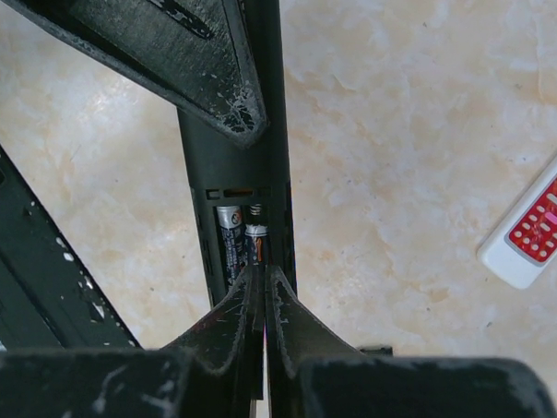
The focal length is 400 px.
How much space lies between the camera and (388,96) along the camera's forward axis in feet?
1.208

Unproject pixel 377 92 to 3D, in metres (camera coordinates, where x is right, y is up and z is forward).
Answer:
(0.091, 0.106, 0.368)

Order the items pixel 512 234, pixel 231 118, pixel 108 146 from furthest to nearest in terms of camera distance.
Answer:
pixel 108 146 > pixel 512 234 > pixel 231 118

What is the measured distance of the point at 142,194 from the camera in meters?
0.387

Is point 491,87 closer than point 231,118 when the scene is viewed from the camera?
No

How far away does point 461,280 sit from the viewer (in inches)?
14.93

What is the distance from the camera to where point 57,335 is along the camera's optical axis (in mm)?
397

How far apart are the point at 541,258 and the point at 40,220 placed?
1.565ft

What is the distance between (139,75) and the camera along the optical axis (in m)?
0.120

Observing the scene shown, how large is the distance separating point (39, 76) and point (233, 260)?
34.0cm

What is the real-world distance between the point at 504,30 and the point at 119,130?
366mm

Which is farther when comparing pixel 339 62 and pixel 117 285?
pixel 117 285

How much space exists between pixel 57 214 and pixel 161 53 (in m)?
0.331

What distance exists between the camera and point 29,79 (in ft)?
1.255

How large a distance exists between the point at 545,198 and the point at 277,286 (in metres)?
0.339

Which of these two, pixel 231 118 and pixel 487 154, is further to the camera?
pixel 487 154

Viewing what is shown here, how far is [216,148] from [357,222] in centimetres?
25.7

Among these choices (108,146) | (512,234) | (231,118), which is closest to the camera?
(231,118)

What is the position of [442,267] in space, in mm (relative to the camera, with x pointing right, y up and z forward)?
(156, -55, 379)

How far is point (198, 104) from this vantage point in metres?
0.128

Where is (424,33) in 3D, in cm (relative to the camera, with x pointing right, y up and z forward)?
(13.2, 15.8, 36.2)

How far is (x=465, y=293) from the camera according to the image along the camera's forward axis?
38.0 cm

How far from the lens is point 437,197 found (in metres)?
0.374
